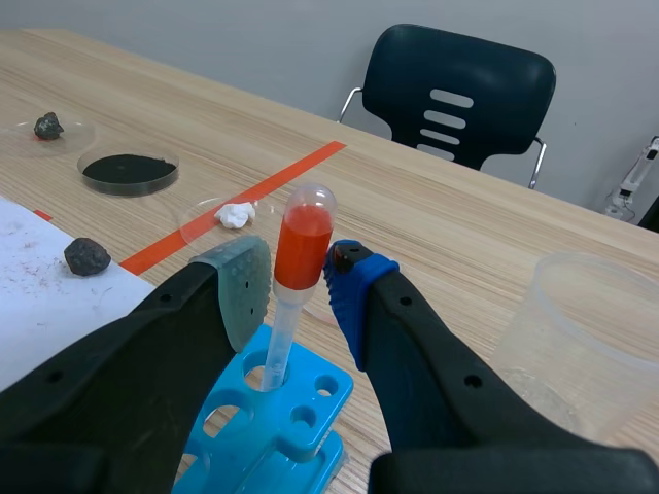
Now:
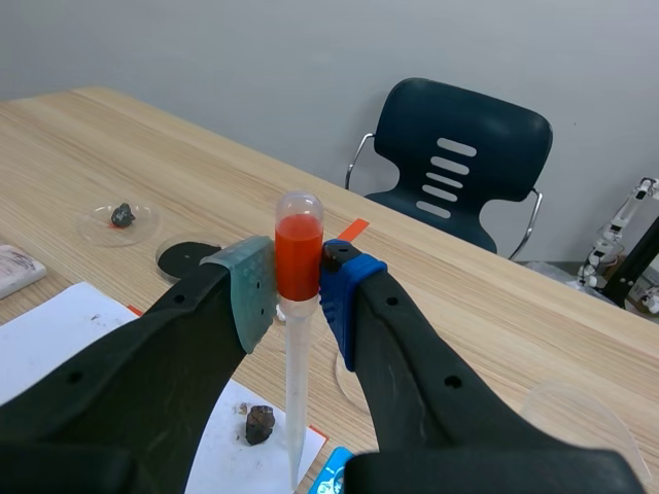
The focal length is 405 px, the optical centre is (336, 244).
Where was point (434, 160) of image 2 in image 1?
[427, 114]
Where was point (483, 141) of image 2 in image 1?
[480, 90]
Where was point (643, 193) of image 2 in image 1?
[654, 153]
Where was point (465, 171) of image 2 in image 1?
[462, 124]
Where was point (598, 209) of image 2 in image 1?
[606, 174]
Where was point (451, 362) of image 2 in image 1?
on the gripper
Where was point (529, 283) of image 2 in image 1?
[536, 204]
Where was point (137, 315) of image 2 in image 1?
[44, 220]
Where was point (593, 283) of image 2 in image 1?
hidden
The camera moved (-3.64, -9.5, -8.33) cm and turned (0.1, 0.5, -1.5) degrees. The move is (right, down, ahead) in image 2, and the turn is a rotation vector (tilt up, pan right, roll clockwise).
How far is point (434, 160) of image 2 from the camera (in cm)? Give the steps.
Same point in image 1: (427, 114)
Lens distortion: small
Corrected for the turn = (427, 114) rotated by (-0.1, -0.5, 1.5) degrees = (427, 117)
Parallax in y = 117 − 160 = -43 px
Pixels from centre = 117 − 244 = -127 px
Depth = (focal length × move down − pixels from centre × move ahead) / parallax = (405 × (-9.5) − (-127) × (-8.33)) / (-43) = (-3847.5 − 1057.91) / (-43) = -4905.41 / (-43) = 114.1 cm
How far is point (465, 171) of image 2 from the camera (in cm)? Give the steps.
Same point in image 1: (462, 124)
Lens distortion: small
Corrected for the turn = (462, 124) rotated by (-0.1, -0.5, 1.5) degrees = (461, 128)
Parallax in y = 128 − 171 = -43 px
Pixels from centre = 128 − 244 = -116 px
Depth = (focal length × move down − pixels from centre × move ahead) / parallax = (405 × (-9.5) − (-116) × (-8.33)) / (-43) = (-3847.5 − 966.28) / (-43) = -4813.78 / (-43) = 111.9 cm
